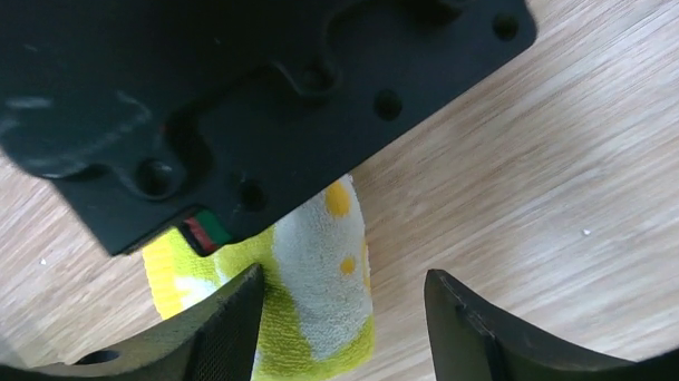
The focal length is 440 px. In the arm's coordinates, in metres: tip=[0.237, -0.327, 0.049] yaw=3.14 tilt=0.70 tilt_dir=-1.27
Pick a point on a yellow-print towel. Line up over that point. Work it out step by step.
Yellow-print towel: pixel (316, 335)
Spot straight below the gripper: (347, 279)
Gap right in the image ≈ -0.010 m
Gap up in the image ≈ -0.019 m
Image right, in the arm's axes = (cos(yaw), sin(yaw)) = (cos(3.14), sin(3.14)) = (-1.000, 0.002)
Image up, in the arm's axes = (-sin(yaw), cos(yaw)) = (-0.002, -1.000)
Move = gap right × image right + gap up × image up = -0.010 × (-1.000, 0.002) + (-0.019) × (-0.002, -1.000) = (0.010, 0.019) m
Target = tip + move = (0.237, -0.327) + (0.010, 0.019) = (0.247, -0.308) m
Distance to move = √(0.010² + 0.019²) = 0.021 m
Lined up already (within 0.02 m)? 0.021 ≥ 0.02, so no
